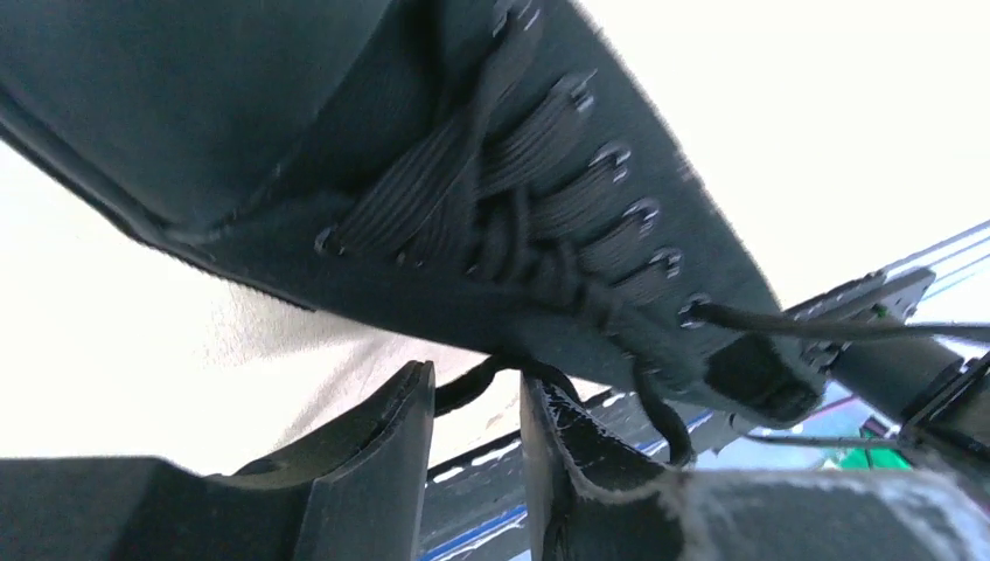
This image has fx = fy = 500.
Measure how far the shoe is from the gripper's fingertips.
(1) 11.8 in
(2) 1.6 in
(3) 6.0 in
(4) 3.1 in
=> (4)
